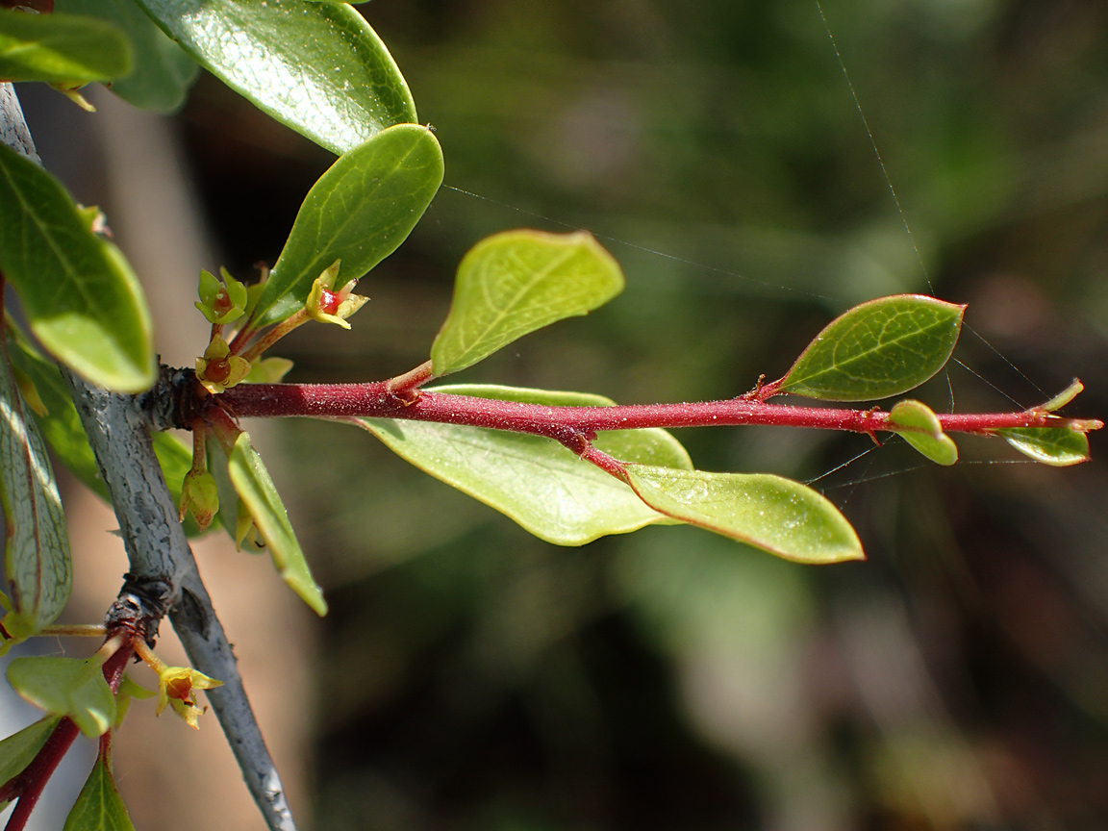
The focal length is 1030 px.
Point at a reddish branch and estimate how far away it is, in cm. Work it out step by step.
Position in the image: (583, 415)
Opposite edges: (224, 401), (1095, 428)
Apparent size = √((1095 − 224)² + (428 − 401)²) = 871 px
True size ≈ 3.5 cm
Distance = focal length × true size / apparent size = 1030 × 3.5 / 871 = 4.1 cm
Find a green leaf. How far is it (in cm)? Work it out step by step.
Position in the image: (535, 467)
Opposite edges: (356, 421), (692, 465)
Apparent size = √((692 − 356)² + (465 − 421)²) = 339 px
True size ≈ 1.5 cm
Distance = focal length × true size / apparent size = 1030 × 1.5 / 339 = 4.6 cm
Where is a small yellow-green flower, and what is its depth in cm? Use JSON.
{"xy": [333, 299], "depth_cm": 4.3}
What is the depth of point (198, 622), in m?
0.048
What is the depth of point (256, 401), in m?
0.042
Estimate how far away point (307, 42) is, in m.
0.043
